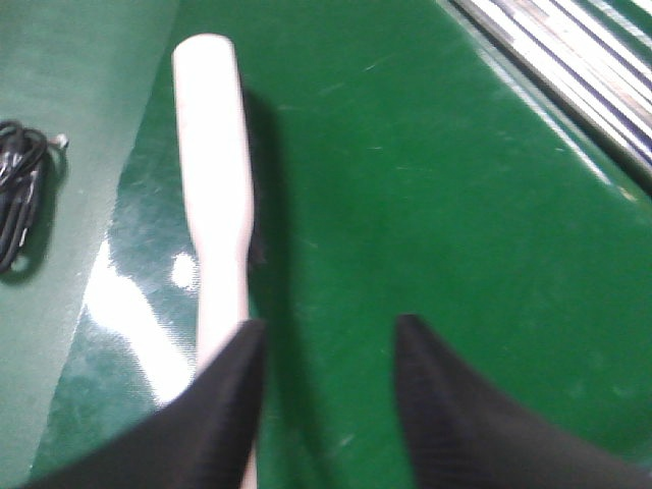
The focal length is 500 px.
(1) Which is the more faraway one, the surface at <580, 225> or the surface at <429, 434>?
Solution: the surface at <580, 225>
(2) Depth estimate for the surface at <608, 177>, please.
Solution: around 343 mm
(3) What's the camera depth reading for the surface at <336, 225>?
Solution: around 329 mm
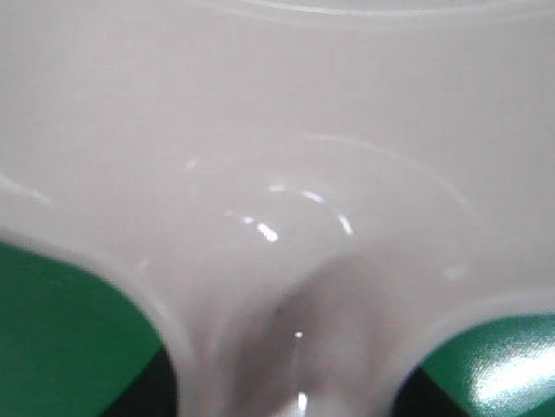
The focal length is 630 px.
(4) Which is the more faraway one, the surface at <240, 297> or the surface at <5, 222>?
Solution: the surface at <5, 222>
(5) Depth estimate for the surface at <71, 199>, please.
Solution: around 127 mm
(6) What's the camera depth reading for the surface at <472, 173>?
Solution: around 119 mm
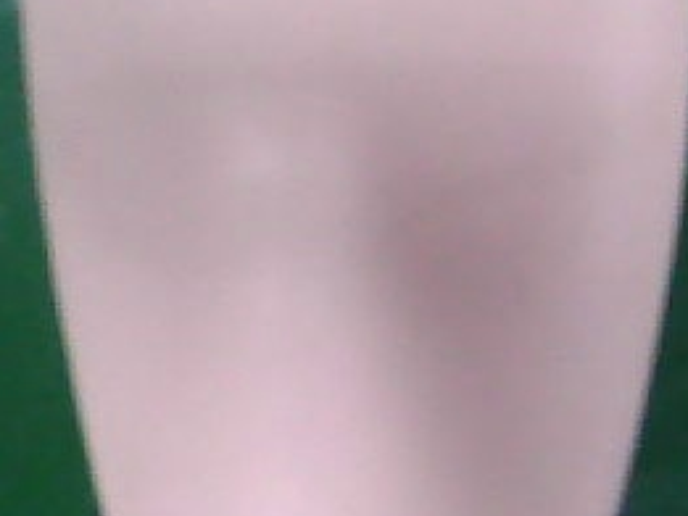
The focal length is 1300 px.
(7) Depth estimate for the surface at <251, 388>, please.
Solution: around 79 mm
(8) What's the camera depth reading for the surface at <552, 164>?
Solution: around 78 mm
